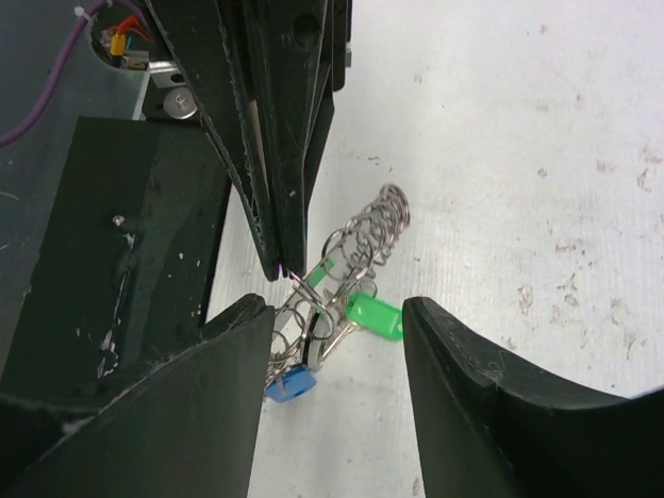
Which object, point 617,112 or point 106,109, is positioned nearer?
point 617,112

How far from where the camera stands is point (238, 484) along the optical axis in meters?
0.11

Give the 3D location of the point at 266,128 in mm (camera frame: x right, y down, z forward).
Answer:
(-20, -37, 141)

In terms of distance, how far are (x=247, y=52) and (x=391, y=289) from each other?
0.23m

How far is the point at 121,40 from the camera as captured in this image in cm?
38.9

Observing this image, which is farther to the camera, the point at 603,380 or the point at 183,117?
the point at 183,117

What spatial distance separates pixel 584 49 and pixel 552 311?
0.23 metres

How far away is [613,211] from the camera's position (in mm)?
340

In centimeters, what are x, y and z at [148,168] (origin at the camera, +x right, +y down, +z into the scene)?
(-14.6, -6.4, 37.1)

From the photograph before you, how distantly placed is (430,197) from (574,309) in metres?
0.13

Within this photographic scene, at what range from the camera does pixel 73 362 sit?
1.085ft

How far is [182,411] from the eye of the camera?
2.75 inches

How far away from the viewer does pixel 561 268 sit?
1.082 ft

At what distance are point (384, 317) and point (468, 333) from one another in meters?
0.22

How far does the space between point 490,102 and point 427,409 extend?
0.33 m

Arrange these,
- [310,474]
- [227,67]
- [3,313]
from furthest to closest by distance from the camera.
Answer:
[3,313]
[310,474]
[227,67]

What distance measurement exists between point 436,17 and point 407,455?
0.36 m

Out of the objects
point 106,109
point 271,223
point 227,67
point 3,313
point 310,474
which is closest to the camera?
point 227,67

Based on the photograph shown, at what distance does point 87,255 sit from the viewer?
0.35 metres

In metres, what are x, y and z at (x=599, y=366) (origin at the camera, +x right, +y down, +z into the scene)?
(0.183, 0.081, 0.309)

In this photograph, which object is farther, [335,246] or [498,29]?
[498,29]

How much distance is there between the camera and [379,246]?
0.33 metres

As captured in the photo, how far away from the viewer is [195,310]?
1.108ft
